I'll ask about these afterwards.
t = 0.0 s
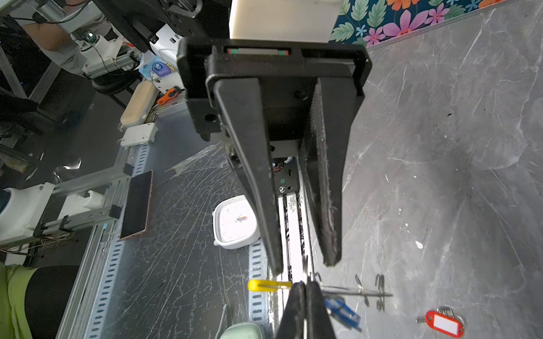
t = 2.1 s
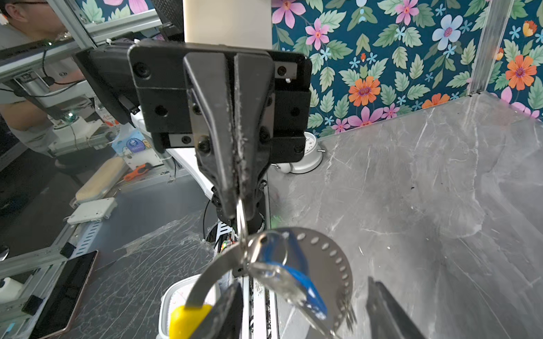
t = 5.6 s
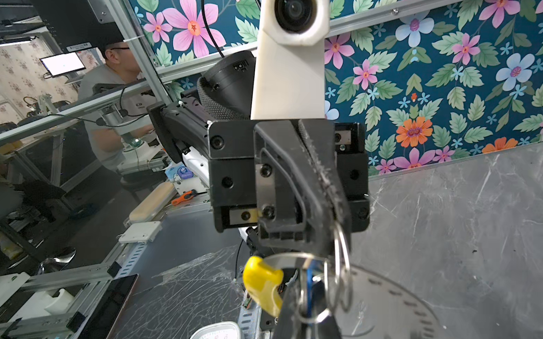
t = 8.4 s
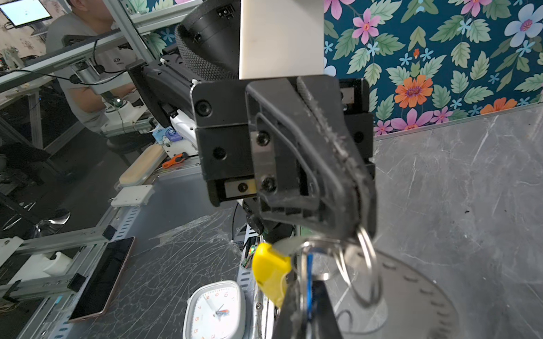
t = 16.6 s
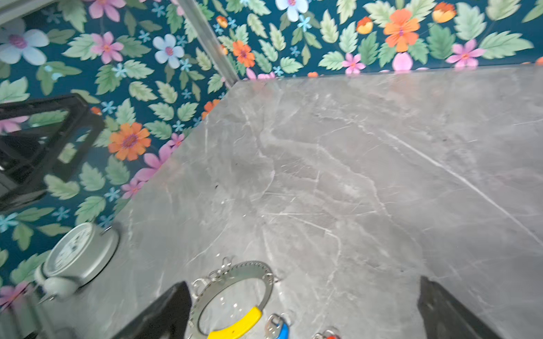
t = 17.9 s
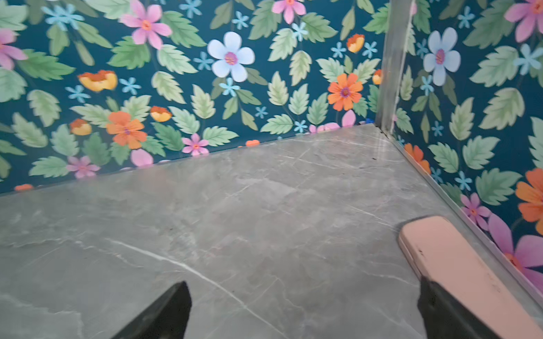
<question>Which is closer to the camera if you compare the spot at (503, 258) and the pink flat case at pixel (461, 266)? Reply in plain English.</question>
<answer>I'd say the pink flat case at pixel (461, 266).</answer>
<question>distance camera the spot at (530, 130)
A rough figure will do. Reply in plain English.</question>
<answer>25 centimetres.</answer>
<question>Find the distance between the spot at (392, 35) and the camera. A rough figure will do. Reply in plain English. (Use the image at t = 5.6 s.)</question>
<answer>52 centimetres, roughly.</answer>
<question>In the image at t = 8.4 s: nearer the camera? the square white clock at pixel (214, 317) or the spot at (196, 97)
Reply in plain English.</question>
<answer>It looks like the spot at (196, 97) is nearer.</answer>
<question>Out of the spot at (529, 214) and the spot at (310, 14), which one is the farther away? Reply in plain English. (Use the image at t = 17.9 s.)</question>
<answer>Looks like the spot at (310, 14).</answer>
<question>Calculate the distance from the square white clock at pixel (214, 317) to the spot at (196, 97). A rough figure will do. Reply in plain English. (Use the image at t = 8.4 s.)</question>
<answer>That's roughly 39 centimetres.</answer>
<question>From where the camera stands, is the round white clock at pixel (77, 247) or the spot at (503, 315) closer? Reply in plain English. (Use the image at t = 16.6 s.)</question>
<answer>The spot at (503, 315) sits closer.</answer>
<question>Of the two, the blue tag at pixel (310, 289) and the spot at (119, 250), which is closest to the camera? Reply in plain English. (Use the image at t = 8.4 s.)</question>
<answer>The blue tag at pixel (310, 289), I think.</answer>
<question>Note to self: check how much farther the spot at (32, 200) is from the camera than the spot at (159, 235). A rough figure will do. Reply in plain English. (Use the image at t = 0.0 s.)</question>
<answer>Roughly 17 centimetres.</answer>
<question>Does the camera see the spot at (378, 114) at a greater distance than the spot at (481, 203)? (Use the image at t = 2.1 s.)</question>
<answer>Yes</answer>
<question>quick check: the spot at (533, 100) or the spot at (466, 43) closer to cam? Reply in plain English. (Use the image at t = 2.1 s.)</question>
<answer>That's the spot at (533, 100).</answer>
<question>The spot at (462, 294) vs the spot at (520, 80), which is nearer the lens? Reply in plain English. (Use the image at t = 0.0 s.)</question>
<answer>The spot at (462, 294) is closest.</answer>
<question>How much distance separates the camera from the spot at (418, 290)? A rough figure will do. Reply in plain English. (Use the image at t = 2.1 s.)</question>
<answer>It's 36 centimetres away.</answer>
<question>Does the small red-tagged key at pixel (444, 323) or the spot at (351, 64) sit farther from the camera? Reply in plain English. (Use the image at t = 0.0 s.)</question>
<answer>The more distant is the small red-tagged key at pixel (444, 323).</answer>
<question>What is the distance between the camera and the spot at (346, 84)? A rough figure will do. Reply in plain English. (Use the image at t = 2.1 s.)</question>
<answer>It's roughly 69 centimetres from the lens.</answer>
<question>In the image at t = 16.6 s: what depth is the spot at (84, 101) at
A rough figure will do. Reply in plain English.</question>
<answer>23 centimetres.</answer>
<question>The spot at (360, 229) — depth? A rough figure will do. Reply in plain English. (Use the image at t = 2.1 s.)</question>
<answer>Roughly 46 centimetres.</answer>
